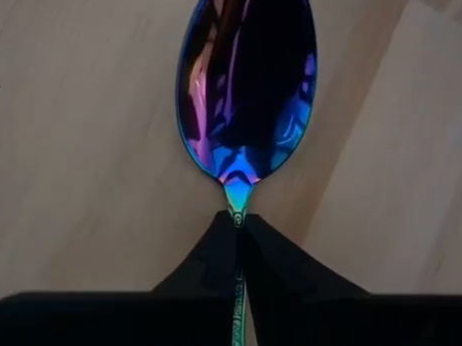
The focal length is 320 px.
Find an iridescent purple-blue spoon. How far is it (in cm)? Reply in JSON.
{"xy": [245, 89], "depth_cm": 9.6}
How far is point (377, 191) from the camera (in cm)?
10.4
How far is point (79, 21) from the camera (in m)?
0.096
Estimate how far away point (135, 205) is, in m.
0.099
